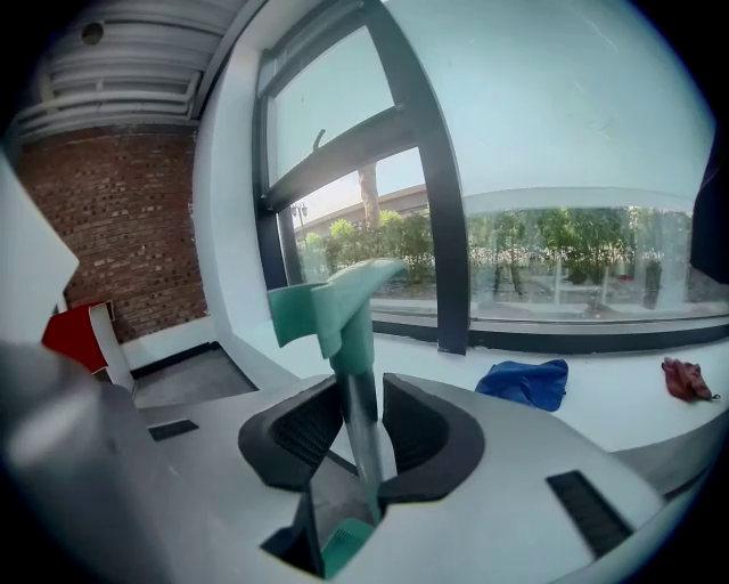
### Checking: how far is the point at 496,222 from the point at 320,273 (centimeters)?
74.1 cm

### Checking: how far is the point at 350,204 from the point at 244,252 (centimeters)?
61.9 cm

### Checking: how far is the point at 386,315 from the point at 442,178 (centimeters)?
45.1 cm

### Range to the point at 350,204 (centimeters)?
63.3 cm

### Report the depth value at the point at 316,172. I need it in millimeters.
603 mm

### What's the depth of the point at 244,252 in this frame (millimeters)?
791 mm

